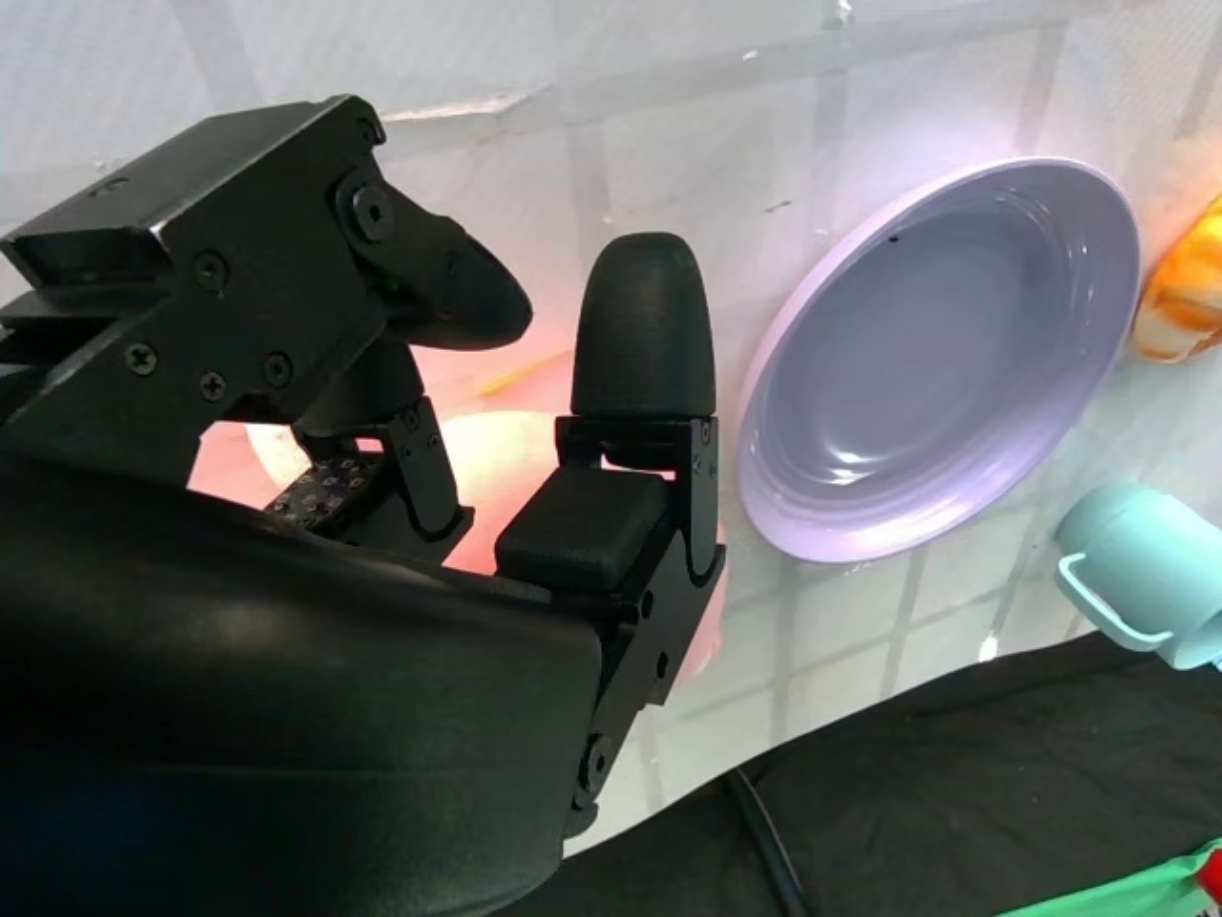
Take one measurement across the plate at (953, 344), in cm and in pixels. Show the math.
True span ≈ 18.8 cm
Edges: (759, 532), (1110, 181)
Apparent span = sqrt((1110 - 759)^2 + (532 - 181)^2) = 496 px
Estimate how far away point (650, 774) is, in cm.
50.4
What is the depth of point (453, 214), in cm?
23.1
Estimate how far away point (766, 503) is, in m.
0.329
